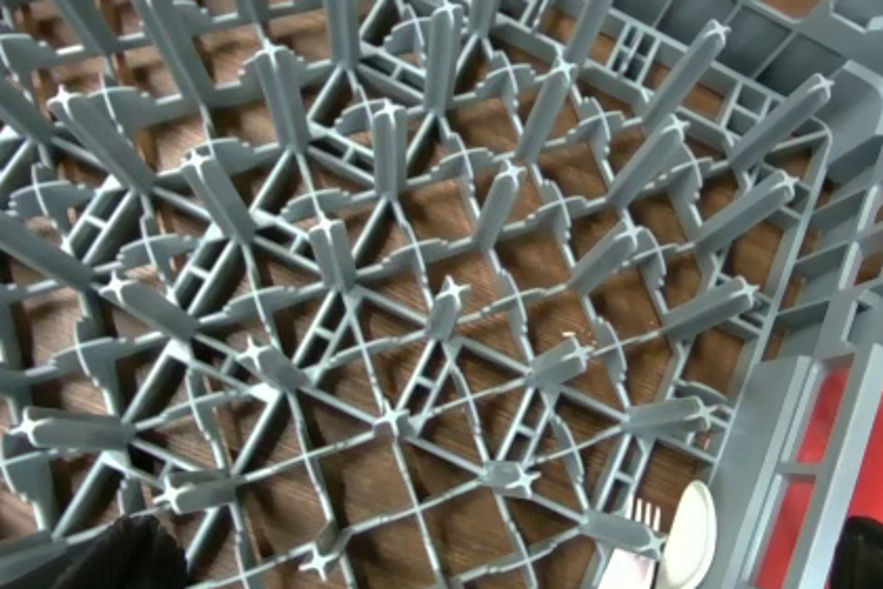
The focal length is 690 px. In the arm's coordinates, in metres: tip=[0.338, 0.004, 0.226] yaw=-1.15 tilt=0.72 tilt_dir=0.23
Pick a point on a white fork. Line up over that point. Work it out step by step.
White fork: at (629, 571)
Where the gripper would land: (424, 502)
Error right in the picture ~ 0.093 m
Error up in the picture ~ -0.030 m
Picture right, in the arm's axes = (cos(yaw), sin(yaw)) = (cos(-1.15), sin(-1.15)) = (0.408, -0.913)
Picture up, in the arm's axes = (-sin(yaw), cos(yaw)) = (0.913, 0.408)
Move = error right * picture right + error up * picture up = 0.093 * (0.408, -0.913) + (-0.030) * (0.913, 0.408) = (0.011, -0.097) m
Target = tip + move = (0.338, 0.004) + (0.011, -0.097) = (0.349, -0.093) m
Length of the move = sqrt(0.011**2 + (-0.097)**2) = 0.098 m
Already lined up (within 0.02 m)? 0.098 >= 0.02, so no
